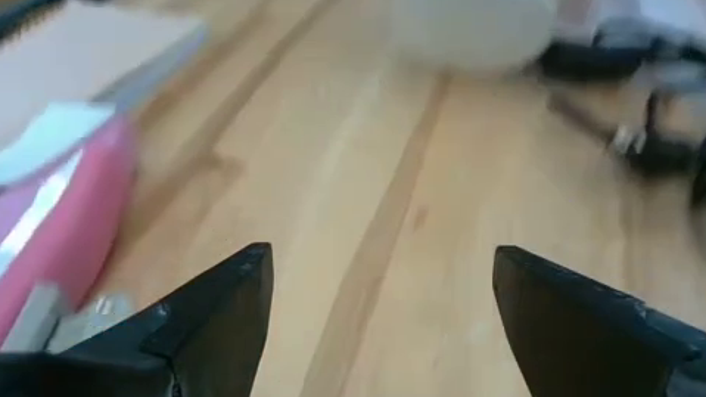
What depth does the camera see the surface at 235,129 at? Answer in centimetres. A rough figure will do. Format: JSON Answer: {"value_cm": 28}
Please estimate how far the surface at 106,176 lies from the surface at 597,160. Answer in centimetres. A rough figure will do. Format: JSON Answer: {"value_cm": 25}
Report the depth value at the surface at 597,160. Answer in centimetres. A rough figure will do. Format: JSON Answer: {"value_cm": 26}
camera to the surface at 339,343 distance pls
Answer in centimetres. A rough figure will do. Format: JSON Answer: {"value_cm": 18}
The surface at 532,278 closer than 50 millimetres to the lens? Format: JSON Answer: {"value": false}
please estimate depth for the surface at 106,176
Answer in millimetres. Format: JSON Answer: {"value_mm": 213}
